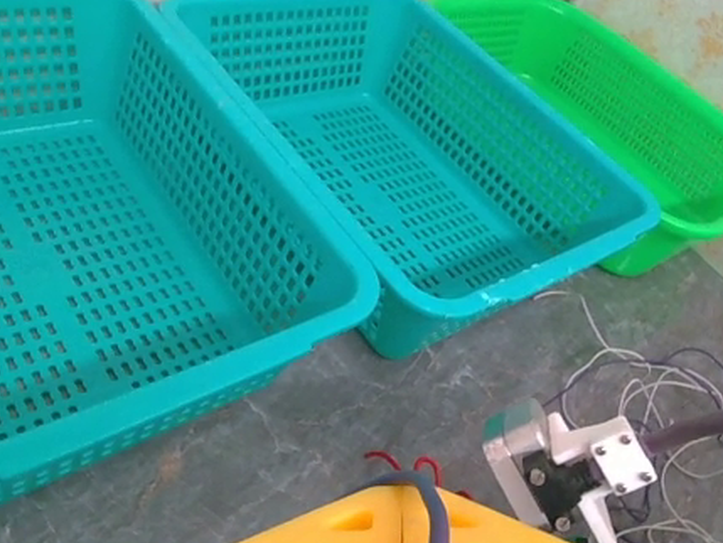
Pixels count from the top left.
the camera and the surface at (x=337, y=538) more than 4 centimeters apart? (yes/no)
yes

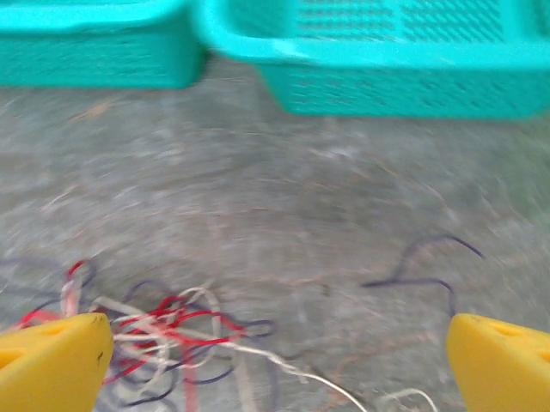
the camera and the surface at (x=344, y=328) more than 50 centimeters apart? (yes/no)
no

